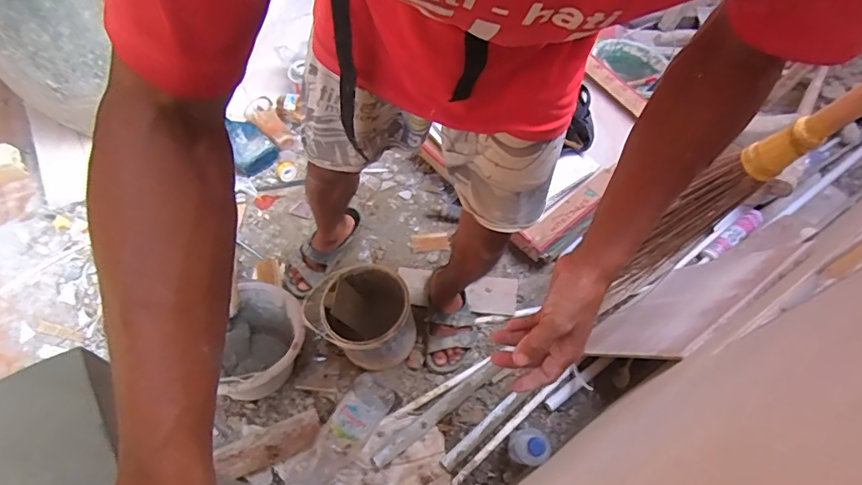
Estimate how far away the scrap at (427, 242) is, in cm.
132.0
